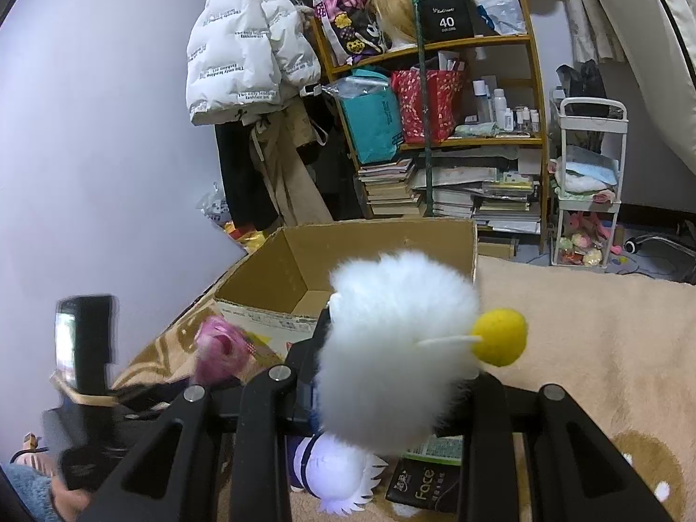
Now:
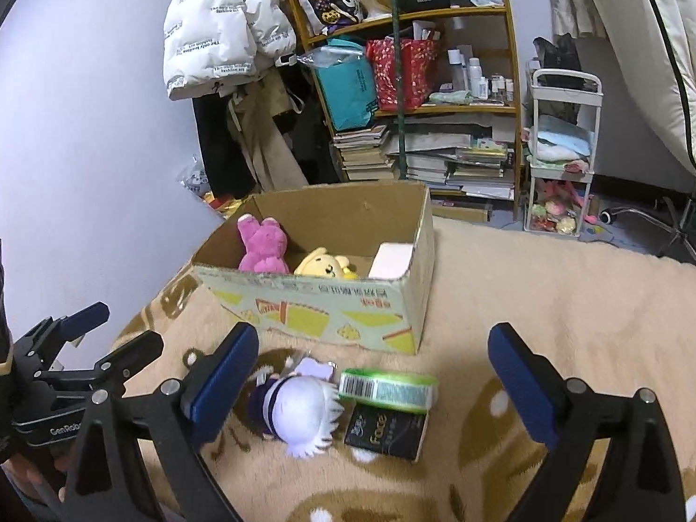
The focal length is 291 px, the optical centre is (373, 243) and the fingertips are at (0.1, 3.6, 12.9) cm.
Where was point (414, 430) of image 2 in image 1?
[460, 483]
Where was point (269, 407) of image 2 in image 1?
[302, 462]
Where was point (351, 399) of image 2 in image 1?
[397, 454]
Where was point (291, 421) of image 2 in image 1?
[328, 477]
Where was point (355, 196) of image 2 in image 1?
[396, 232]
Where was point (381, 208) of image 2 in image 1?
[425, 246]
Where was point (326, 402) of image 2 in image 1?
[368, 458]
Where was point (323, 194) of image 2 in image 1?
[360, 229]
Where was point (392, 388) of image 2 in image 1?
[445, 443]
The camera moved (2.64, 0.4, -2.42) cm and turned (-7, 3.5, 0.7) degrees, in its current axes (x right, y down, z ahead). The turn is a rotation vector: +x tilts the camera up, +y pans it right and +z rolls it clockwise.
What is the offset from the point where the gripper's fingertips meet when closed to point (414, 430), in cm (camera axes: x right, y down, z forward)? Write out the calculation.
Same point in image 1: (460, 483)
Lens distortion: too large to triangulate
Estimated depth ≈ 19.9 cm
Right of the camera ≈ 3.3 cm
Down from the camera ≈ 15.2 cm
Offset = (right, down, depth) - fingertips = (3.3, 15.2, 19.9) - (0.1, 3.6, 12.9) = (3.2, 11.6, 7.0) cm
Between the fingers? no
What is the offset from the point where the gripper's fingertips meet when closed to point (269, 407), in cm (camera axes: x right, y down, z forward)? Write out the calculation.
Same point in image 1: (302, 462)
Lens distortion: too large to triangulate
Estimated depth ≈ 20.7 cm
Right of the camera ≈ -8.8 cm
Down from the camera ≈ 13.9 cm
Offset = (right, down, depth) - fingertips = (-8.8, 13.9, 20.7) - (0.1, 3.6, 12.9) = (-8.9, 10.3, 7.8) cm
Between the fingers? no
